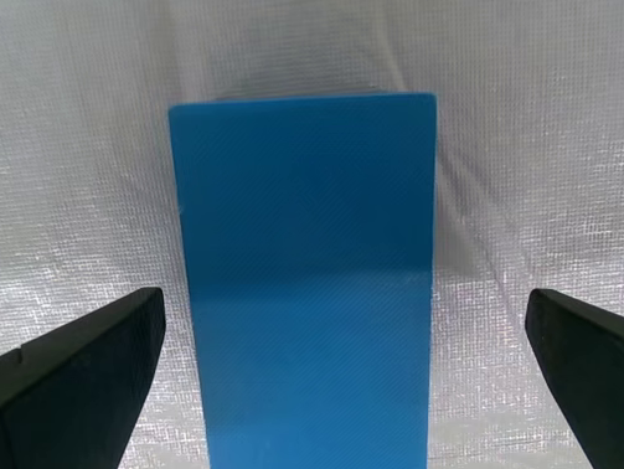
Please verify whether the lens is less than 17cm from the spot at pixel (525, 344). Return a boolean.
true
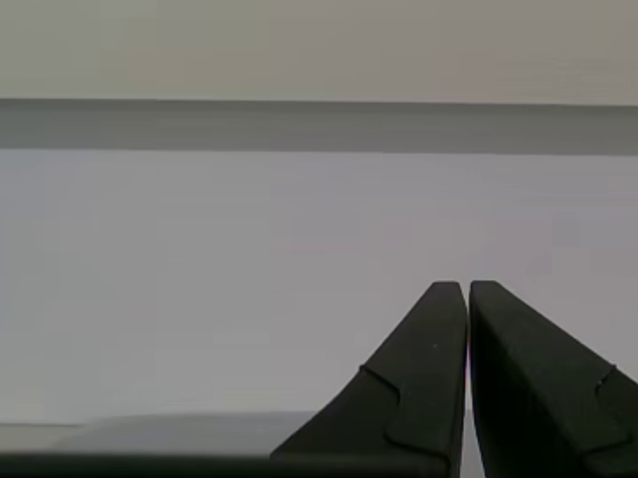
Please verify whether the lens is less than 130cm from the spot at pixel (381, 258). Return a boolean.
true
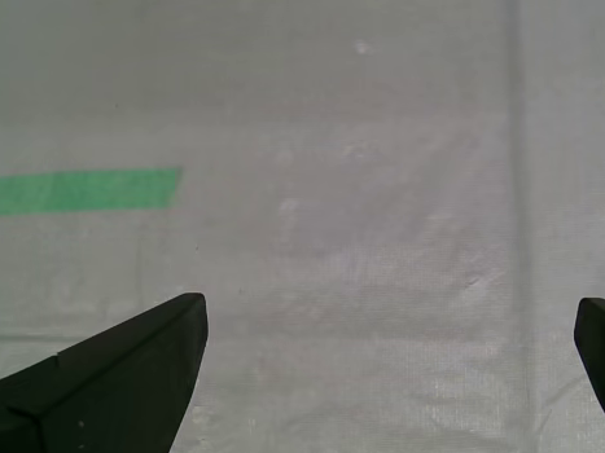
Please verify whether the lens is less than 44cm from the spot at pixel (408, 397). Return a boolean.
true
